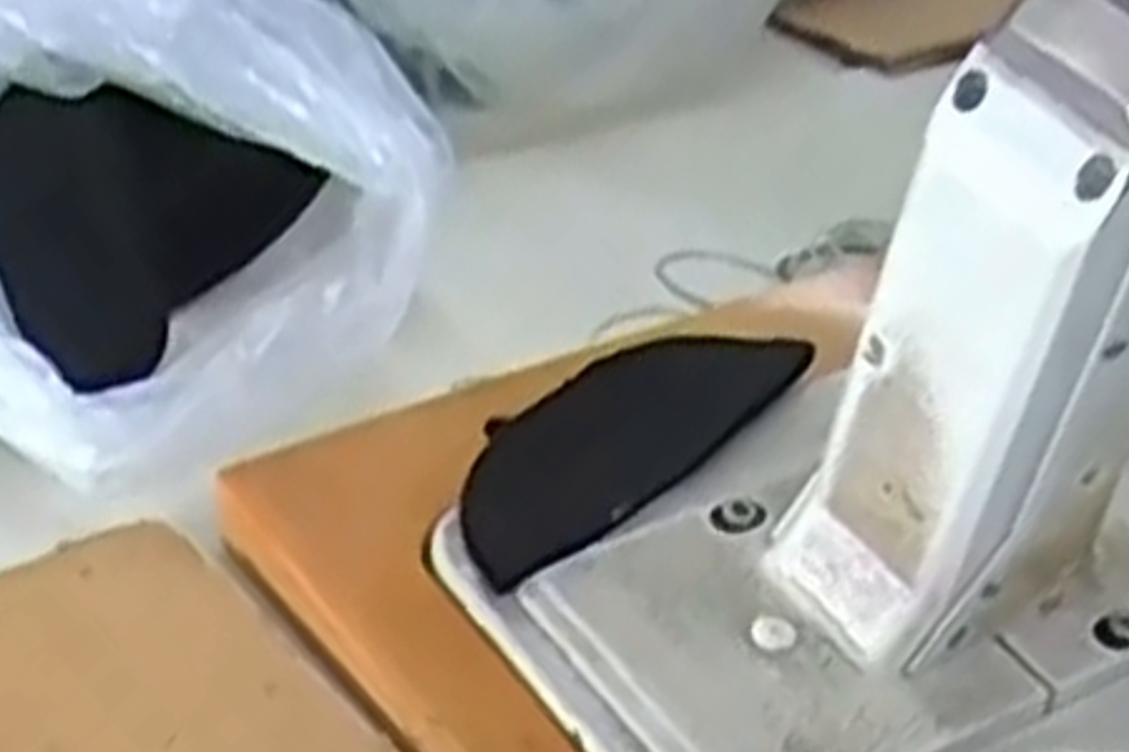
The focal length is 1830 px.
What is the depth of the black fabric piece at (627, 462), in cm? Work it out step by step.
Opposite edges: (465, 548), (813, 346)
True span ≈ 11.7 cm
Span in pixels = √((813 - 465)² + (548 - 346)²) = 402 px
Distance from the camera = focal length × true span / span in pixels = 1830 × 11.7 / 402 = 53.3 cm
